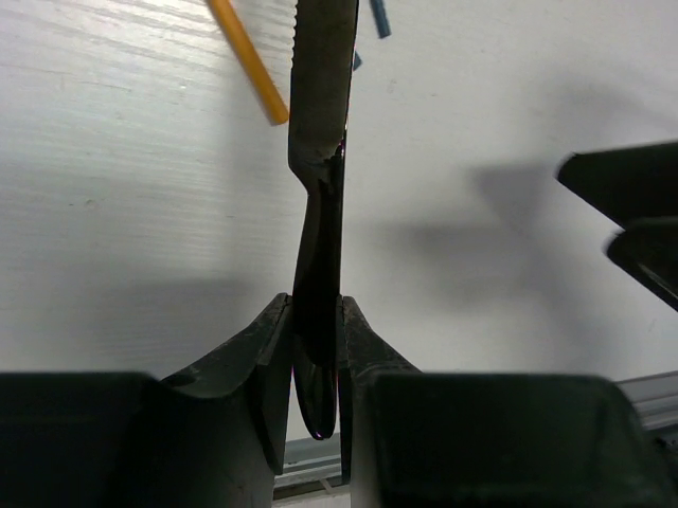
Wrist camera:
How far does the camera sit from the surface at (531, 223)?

About 27.1 cm.

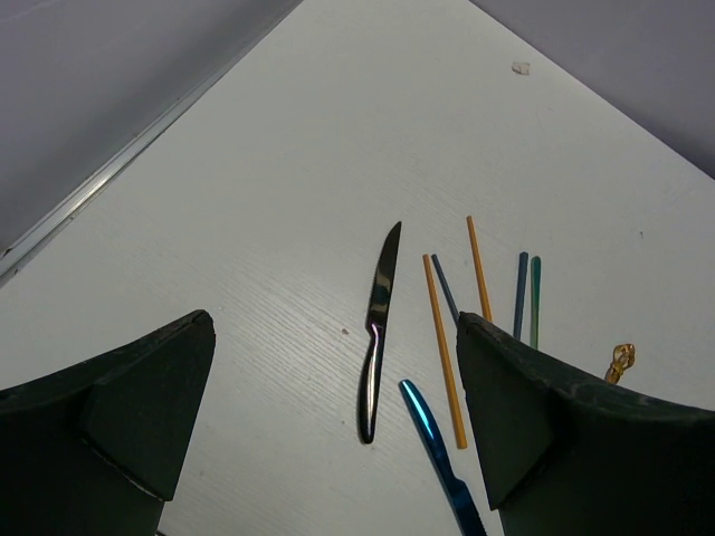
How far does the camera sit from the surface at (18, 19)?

About 28.8 cm.

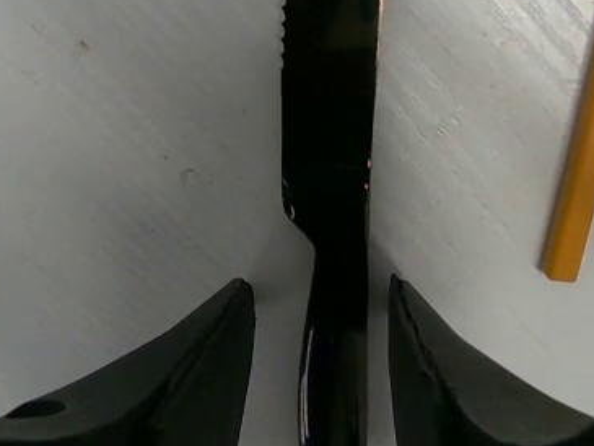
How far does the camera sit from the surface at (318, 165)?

About 13.4 cm.

